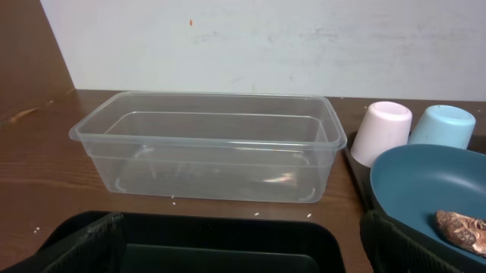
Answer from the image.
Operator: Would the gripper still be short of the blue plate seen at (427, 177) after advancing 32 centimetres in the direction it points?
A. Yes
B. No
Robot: B
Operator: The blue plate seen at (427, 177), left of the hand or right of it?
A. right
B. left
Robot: A
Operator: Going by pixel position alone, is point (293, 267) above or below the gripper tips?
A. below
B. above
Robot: A
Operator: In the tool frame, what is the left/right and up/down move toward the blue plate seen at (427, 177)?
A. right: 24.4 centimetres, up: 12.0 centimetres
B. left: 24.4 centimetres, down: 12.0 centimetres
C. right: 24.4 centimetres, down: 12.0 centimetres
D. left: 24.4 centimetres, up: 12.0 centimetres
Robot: C
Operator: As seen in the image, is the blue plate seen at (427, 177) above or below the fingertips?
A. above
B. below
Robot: A
